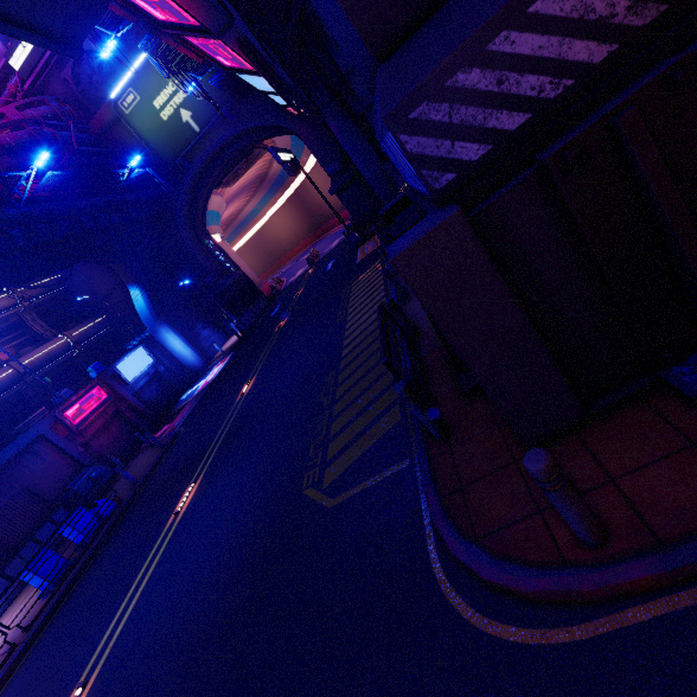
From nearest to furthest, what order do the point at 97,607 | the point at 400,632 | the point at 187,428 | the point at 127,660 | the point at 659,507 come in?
the point at 659,507
the point at 400,632
the point at 127,660
the point at 97,607
the point at 187,428

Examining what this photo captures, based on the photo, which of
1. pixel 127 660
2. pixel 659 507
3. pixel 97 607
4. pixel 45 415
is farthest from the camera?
pixel 45 415

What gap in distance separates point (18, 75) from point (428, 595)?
42.4 meters

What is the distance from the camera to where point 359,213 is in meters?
30.7

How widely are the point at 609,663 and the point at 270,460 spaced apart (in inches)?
296

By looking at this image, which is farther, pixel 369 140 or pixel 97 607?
pixel 369 140

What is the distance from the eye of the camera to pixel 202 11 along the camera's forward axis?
8.97 metres

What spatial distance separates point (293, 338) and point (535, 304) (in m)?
14.9

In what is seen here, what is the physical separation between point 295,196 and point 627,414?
60.1m

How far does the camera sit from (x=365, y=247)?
24284 mm

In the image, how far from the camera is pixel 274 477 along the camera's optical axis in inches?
329

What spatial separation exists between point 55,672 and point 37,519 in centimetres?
1181

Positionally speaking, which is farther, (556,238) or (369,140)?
(369,140)

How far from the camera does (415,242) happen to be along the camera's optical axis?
335 centimetres

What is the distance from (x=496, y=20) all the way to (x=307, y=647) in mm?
6536

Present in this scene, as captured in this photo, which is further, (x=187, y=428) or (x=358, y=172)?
(x=358, y=172)

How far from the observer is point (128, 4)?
8.75 metres

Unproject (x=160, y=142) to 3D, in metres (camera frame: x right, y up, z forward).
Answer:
(-14.15, 15.45, 28.95)

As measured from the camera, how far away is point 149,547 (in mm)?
10066

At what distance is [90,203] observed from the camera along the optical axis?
898 inches

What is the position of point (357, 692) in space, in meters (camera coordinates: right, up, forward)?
(0.09, -3.40, 3.66)

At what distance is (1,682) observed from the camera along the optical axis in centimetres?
946

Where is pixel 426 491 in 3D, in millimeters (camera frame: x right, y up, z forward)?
(994, -1835, 4818)
